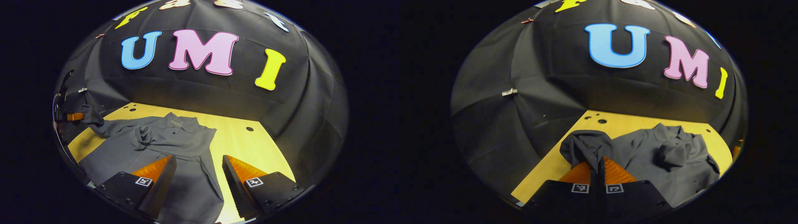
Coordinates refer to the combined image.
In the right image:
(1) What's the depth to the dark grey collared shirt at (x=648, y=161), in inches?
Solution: 10.8in.
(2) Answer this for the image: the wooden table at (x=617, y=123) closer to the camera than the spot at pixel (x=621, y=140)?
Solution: No.
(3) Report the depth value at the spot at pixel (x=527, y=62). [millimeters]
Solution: 438mm.
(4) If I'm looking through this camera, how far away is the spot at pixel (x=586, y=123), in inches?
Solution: 22.5in.
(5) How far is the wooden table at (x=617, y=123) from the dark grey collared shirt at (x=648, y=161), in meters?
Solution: 0.335m.
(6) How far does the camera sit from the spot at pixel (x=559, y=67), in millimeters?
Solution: 500mm.
